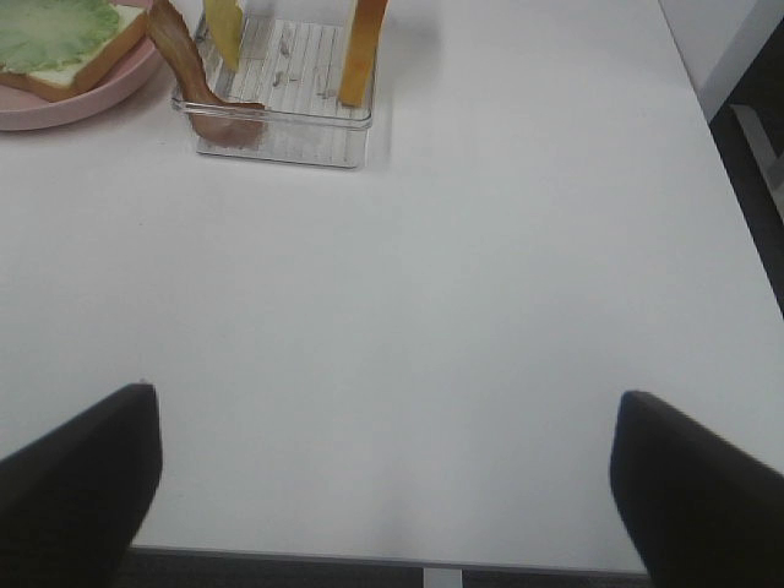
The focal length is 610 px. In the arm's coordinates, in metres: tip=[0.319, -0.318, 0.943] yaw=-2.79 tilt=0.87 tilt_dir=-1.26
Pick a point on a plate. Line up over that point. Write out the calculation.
Plate: pixel (26, 110)
Going straight down, the gripper lands at: (360, 541)
Gap right in the picture ≈ -0.227 m
Gap up in the picture ≈ 0.262 m
Picture right, in the arm's axes = (cos(yaw), sin(yaw)) = (cos(-2.79), sin(-2.79)) = (-0.939, -0.344)
Picture up, in the arm's axes = (-sin(yaw), cos(yaw)) = (0.344, -0.939)
Move = gap right * picture right + gap up * picture up = -0.227 * (-0.939, -0.344) + 0.262 * (0.344, -0.939) = (0.303, -0.168) m
New position = tip + move = (0.319, -0.318) + (0.303, -0.168) = (0.622, -0.486) m
Length of the move = sqrt(0.303^2 + (-0.168)^2) = 0.346 m
Lined up to begin with (within 0.02 m)? 0.346 >= 0.02, so no
